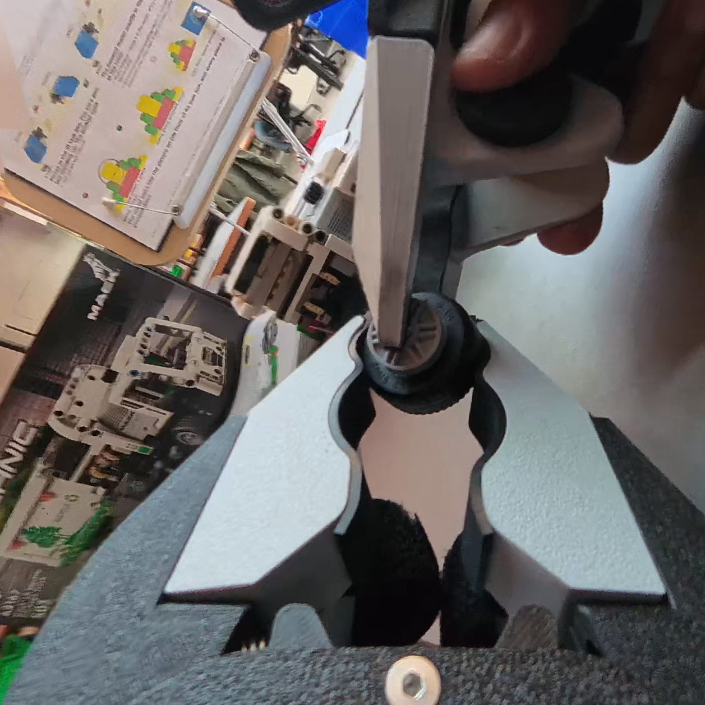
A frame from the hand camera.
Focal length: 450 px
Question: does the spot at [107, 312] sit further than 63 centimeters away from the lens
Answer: no

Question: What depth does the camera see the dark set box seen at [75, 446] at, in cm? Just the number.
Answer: 48.3

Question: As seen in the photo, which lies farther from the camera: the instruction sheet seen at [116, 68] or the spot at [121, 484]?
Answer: instruction sheet seen at [116, 68]

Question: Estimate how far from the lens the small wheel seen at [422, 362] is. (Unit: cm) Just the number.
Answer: 10.5

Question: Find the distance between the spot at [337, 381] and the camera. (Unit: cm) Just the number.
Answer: 10.7

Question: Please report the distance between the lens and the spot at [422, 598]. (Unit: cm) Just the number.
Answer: 9.6

